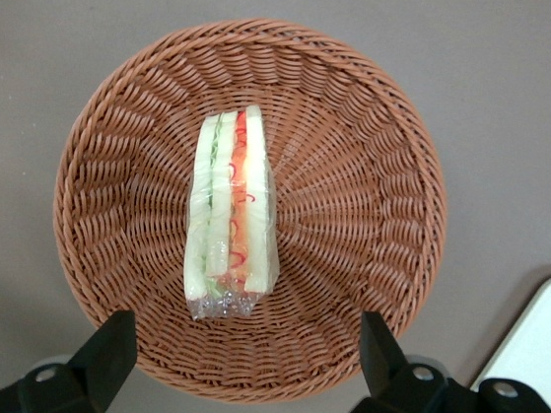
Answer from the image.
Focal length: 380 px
If the hand keeps moving straight where it points, how far until the fingertips are level with the sandwich @ (230,213)? [centimeters]

The sandwich @ (230,213) is 7.7 centimetres ahead.

If the hand keeps moving straight where it points, how far until the fingertips are level with the basket @ (357,150)? [centimeters]

The basket @ (357,150) is 16.8 centimetres ahead.

Is it a move to the right to line the TCP up with the sandwich @ (230,213)? Answer yes or no.

No.

The basket @ (357,150) is the target. How far do I shift sideways and vertically to align? [centimeters]

7.8 centimetres to the right and 6.3 centimetres up in the gripper's frame.

Does pointing the jaws straight at the sandwich @ (230,213) require an upward or a downward shift in the gripper camera image?

Up, as the camera sees it.

